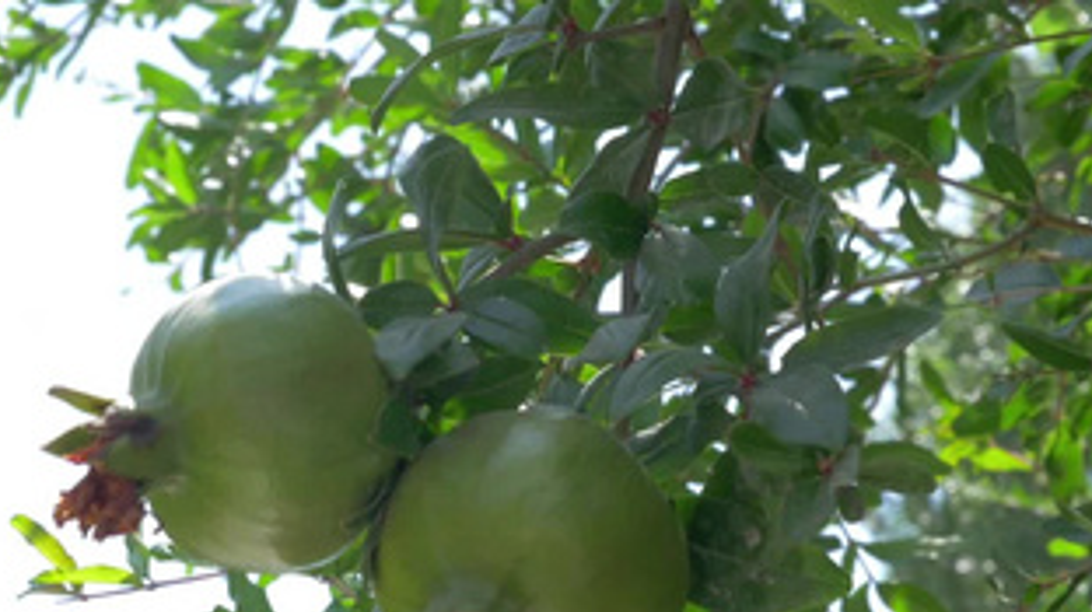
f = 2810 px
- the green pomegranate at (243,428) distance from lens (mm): 709
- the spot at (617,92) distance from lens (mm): 840
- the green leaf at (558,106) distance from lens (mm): 838
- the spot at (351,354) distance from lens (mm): 719
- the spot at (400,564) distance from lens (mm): 712
